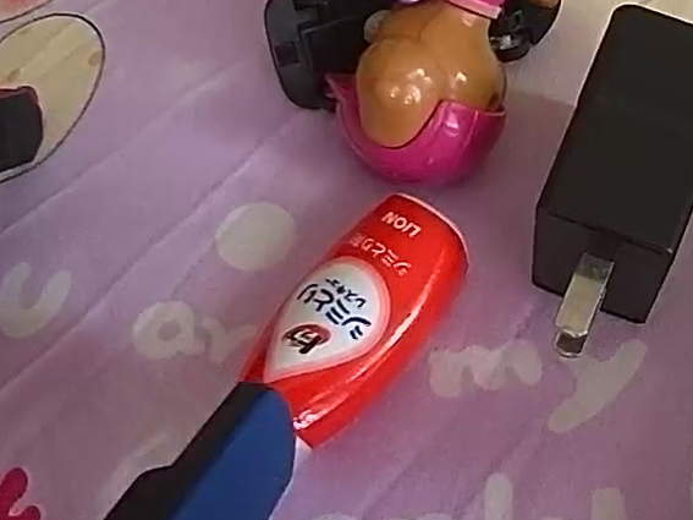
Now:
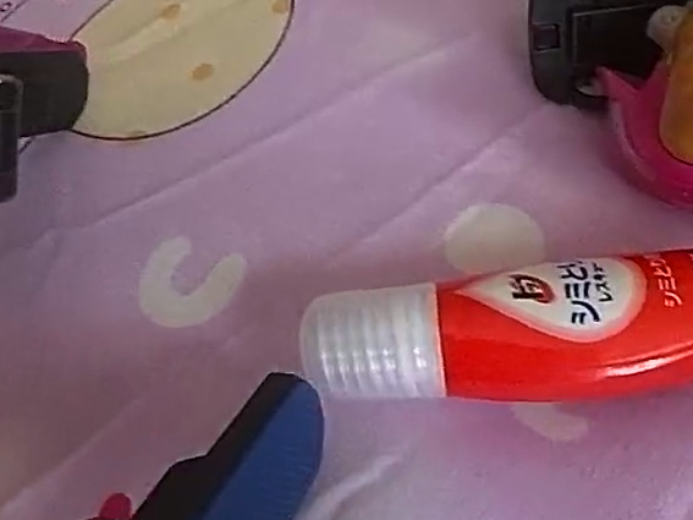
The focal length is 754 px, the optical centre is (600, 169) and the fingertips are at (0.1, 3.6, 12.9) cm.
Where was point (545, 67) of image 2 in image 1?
[292, 80]
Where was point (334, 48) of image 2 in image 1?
[136, 88]
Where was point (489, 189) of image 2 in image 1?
[252, 191]
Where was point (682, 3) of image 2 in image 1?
[388, 6]
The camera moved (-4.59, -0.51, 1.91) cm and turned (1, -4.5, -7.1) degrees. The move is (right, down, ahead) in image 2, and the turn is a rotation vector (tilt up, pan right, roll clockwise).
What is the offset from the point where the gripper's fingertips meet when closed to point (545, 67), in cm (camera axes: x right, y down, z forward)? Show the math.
Same point in image 1: (292, 80)
Lens distortion: too large to triangulate
Estimated depth ≈ 15.6 cm
Right of the camera = (x − centre x) × depth ÷ focal length = (545 − 600) × 15.6 ÷ 754 = -1.1 cm
Down from the camera = (y − centre y) × depth ÷ focal length = (67 − 169) × 15.6 ÷ 754 = -2.1 cm
From the fingertips = (right, down, depth) − fingertips = (-1.1, -2.1, 15.6) − (0.1, 3.6, 12.9) = (-1.2, -5.7, 2.7) cm
Between the fingers? no
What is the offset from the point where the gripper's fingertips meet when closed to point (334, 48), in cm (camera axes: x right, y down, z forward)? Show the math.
Same point in image 1: (136, 88)
Lens distortion: too large to triangulate
Estimated depth ≈ 16.3 cm
Right of the camera ≈ -6.1 cm
Down from the camera ≈ -2.8 cm
From the fingertips = (right, down, depth) − fingertips = (-6.1, -2.8, 16.3) − (0.1, 3.6, 12.9) = (-6.2, -6.4, 3.4) cm
Between the fingers? no
